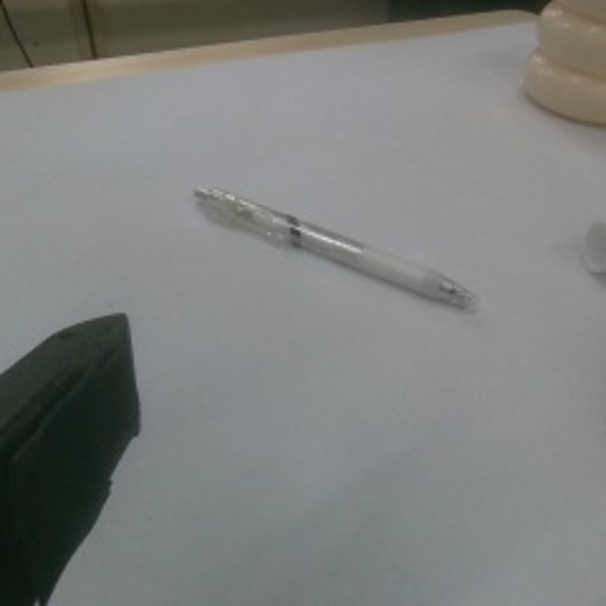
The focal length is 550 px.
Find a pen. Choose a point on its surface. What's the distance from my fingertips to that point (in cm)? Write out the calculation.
Where the fingertips would meet: at (367, 339), depth ~ 11.4 cm
Pen: at (334, 248), depth ~ 25.3 cm
Forward = object depth - fingertip depth = 25.3 - 11.4 = 13.9 cm
Right of the fingertips ~ -0.3 cm
Down from the fingertips ~ -3.3 cm
Straight-line distance = sqrt(forward**2 + right**2 + down**2) = sqrt(13.9**2 + (-0.3)**2 + (-3.3)**2) = 14.3 cm
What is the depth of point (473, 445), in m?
0.187
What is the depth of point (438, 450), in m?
0.184
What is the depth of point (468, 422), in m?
0.193
